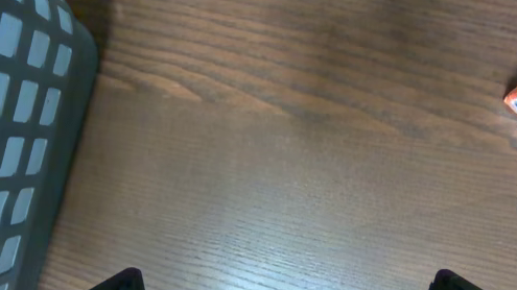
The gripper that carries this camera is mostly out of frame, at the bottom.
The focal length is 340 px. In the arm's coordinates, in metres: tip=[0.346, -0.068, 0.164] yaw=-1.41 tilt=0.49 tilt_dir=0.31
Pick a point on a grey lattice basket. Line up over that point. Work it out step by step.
Grey lattice basket: at (21, 44)
Where the gripper would land: (301, 217)
Gap right in the image ≈ -0.162 m
Gap up in the image ≈ 0.110 m
Image right, in the arm's axes = (cos(yaw), sin(yaw)) = (cos(-1.41), sin(-1.41)) = (0.160, -0.987)
Image up, in the arm's axes = (-sin(yaw), cos(yaw)) = (0.987, 0.160)
Move = gap right × image right + gap up × image up = -0.162 × (0.160, -0.987) + 0.110 × (0.987, 0.160) = (0.083, 0.177) m
New position = tip + move = (0.346, -0.068) + (0.083, 0.177) = (0.429, 0.109) m
Distance to move = √(0.083² + 0.177²) = 0.195 m
Lined up before the move (within 0.02 m)? 0.195 ≥ 0.02, so no
